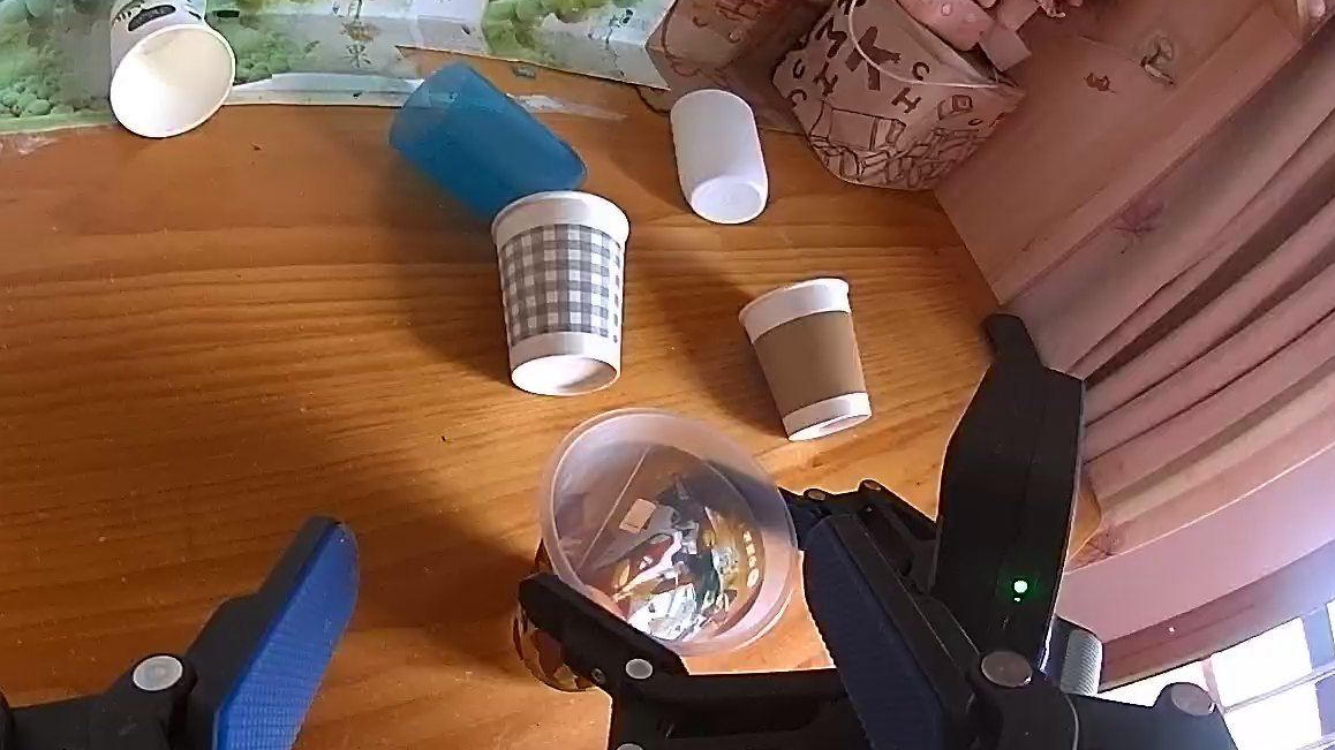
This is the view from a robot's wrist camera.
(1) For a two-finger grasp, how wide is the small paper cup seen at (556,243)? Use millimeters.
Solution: 57
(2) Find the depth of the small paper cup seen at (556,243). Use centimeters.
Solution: 33.7
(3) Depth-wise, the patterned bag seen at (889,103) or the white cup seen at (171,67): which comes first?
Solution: white cup
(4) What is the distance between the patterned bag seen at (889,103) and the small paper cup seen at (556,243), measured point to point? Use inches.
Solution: 15.1
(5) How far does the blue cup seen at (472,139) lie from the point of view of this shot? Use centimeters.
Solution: 36.7
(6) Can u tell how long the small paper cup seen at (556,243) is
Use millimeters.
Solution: 101
